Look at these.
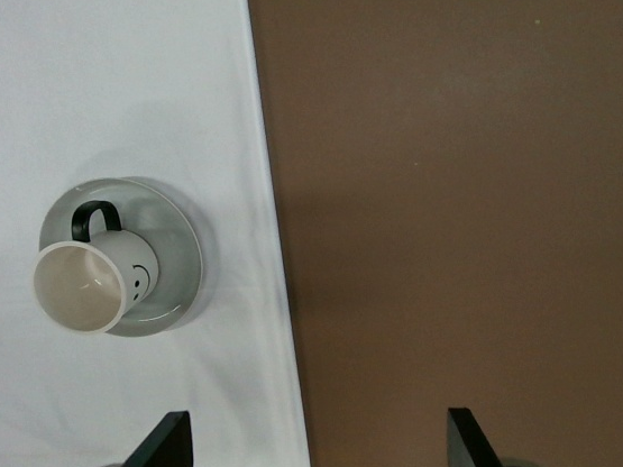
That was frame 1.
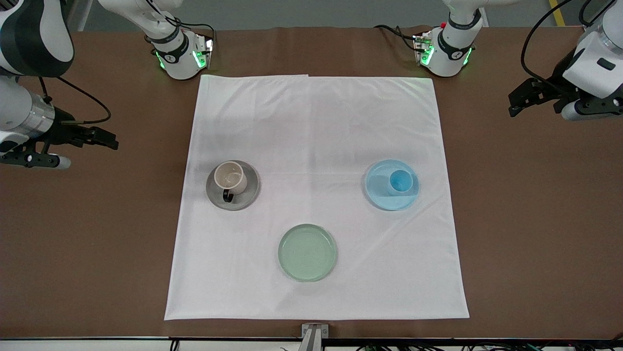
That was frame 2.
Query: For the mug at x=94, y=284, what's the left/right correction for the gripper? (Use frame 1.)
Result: Left by 0.285 meters
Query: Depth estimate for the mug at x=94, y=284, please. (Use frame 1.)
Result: 0.506 meters
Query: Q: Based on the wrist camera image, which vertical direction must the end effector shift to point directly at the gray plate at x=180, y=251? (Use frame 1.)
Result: Up
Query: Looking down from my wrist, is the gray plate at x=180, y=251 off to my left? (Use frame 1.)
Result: Yes
